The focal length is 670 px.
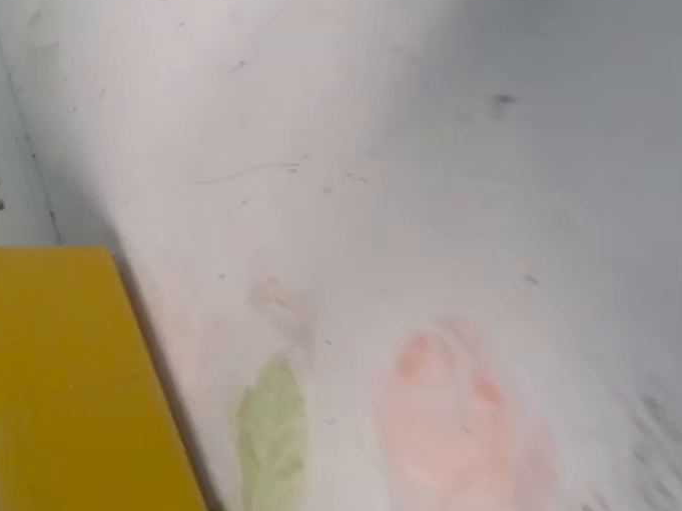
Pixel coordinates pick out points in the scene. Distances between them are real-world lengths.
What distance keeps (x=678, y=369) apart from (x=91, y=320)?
17.2 cm

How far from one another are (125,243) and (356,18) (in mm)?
129

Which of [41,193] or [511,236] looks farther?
[41,193]

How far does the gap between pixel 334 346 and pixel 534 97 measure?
81 mm

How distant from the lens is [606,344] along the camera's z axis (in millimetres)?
158

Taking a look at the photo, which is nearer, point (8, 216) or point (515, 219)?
point (515, 219)

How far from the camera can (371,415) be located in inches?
7.60

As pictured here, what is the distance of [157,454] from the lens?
22.5 cm

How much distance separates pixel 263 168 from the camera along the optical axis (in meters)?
0.21

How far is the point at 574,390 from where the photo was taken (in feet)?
0.53

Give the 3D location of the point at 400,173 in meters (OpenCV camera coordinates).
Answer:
(0.014, -0.020, 0.185)

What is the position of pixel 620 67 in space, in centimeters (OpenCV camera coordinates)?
(5.4, -3.7, 15.2)

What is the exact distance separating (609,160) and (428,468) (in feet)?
0.26

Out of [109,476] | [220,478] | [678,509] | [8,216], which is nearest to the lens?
[678,509]

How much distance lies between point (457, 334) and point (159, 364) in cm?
12.0

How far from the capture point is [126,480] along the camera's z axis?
213 millimetres

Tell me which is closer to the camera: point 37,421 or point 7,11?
point 37,421

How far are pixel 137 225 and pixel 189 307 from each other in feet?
0.14

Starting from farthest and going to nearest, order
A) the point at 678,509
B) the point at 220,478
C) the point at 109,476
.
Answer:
the point at 220,478
the point at 109,476
the point at 678,509

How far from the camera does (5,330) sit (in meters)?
0.21

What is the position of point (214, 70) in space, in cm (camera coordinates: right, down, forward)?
(-4.4, -6.0, 22.7)

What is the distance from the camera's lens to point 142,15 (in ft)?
0.83

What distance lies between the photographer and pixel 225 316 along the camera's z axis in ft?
0.74
